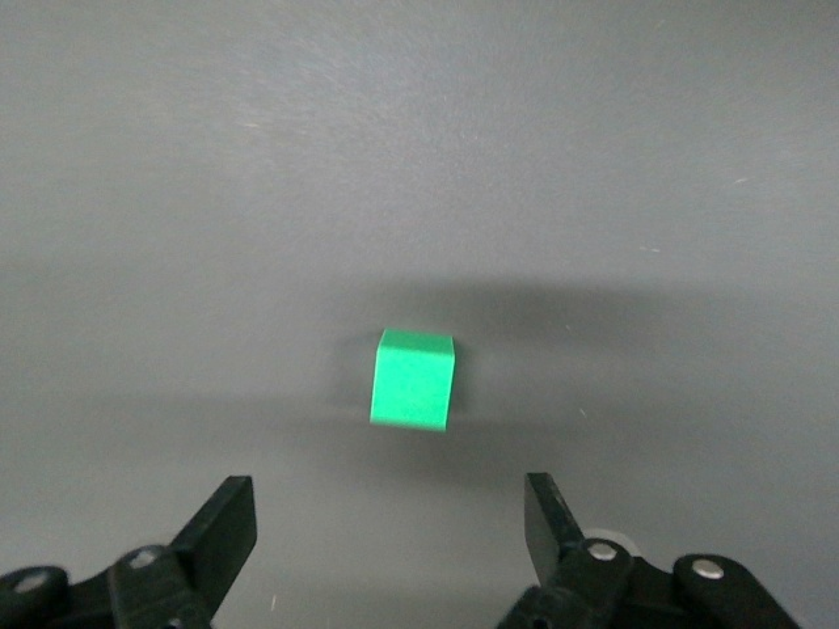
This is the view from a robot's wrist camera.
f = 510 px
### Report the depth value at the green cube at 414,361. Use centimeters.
It's 21.6 cm away.

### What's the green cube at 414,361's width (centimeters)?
3.3 cm wide.

